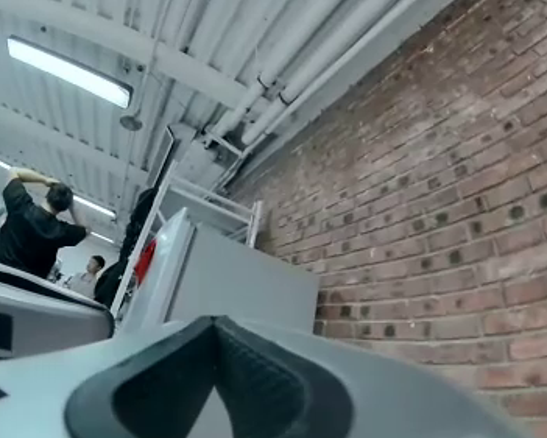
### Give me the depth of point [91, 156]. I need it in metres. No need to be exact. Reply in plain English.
2.6 m, roughly.

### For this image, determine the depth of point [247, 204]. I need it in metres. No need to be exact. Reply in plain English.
I'd say 1.9 m.

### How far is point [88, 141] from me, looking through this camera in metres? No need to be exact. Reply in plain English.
About 2.5 m.

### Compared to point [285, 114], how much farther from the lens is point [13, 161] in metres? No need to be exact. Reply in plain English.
About 1.3 m.

